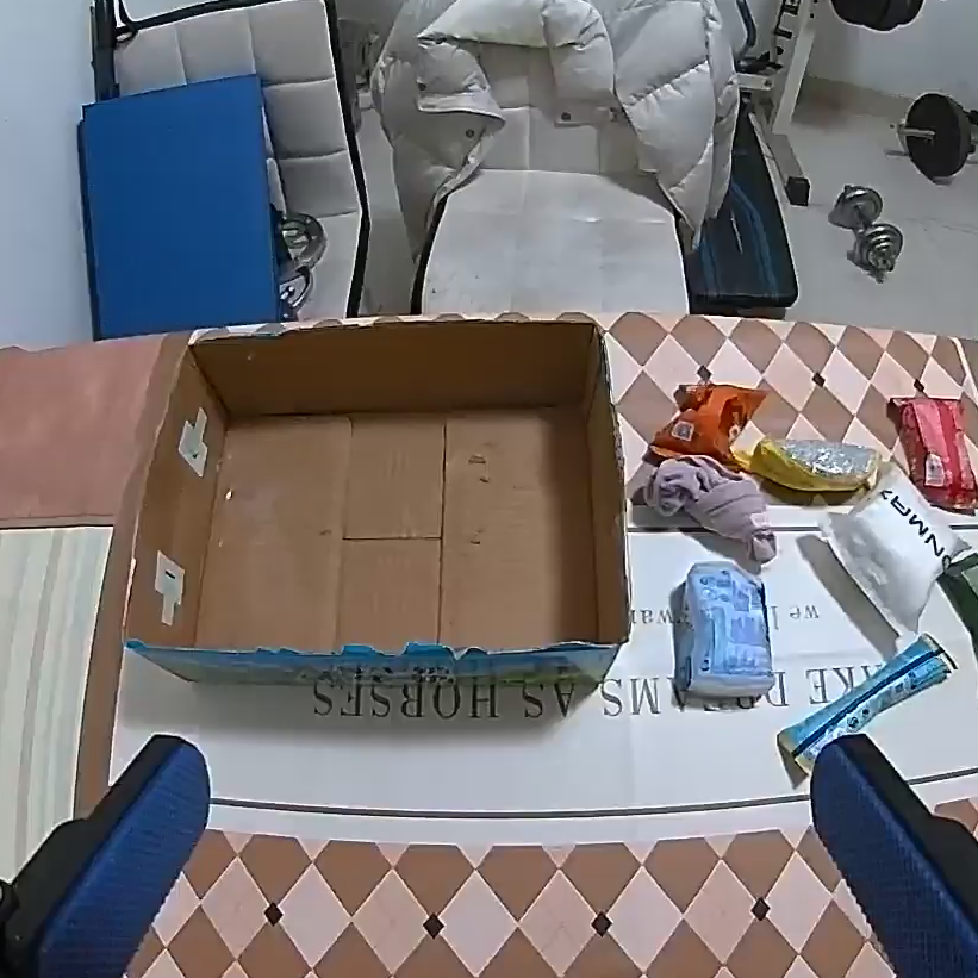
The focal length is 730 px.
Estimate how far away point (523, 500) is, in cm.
57.1
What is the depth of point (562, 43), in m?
0.94
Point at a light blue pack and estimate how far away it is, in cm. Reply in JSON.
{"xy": [726, 631], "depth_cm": 49.6}
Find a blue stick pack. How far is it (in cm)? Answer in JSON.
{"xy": [863, 701], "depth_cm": 48.7}
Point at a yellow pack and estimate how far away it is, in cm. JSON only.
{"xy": [815, 465], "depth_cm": 55.3}
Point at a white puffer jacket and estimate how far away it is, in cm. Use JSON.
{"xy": [565, 75], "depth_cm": 100.0}
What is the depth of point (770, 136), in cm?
180.6
